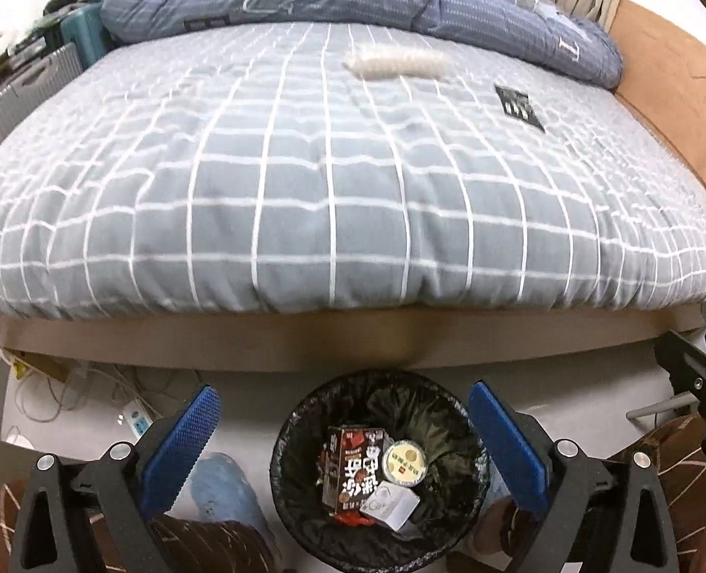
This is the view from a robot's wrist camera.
Q: Which is the more faraway one, the white roll-shaped packet at (395, 64) or the spot at pixel (570, 113)? Tell me briefly.
A: Farther: the spot at pixel (570, 113)
Q: How far is the dark red carton at (350, 465) from me, looking through this camera? Tell me briefly.
A: Estimated at 17.6 in.
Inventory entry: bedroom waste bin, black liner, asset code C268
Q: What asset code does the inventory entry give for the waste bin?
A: Asset code C268
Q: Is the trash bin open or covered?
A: The trash bin is open, with its contents showing.
Q: The black liner at (289, 455) closer than 20 in to the lens?
A: yes
Q: Check whether the white box at (392, 504) lies at a greater depth than the flat black packet at (519, 107).
A: yes
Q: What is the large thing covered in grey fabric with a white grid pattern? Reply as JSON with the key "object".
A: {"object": "bed"}
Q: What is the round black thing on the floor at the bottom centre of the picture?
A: It is a waste bin lined with a black plastic bag.
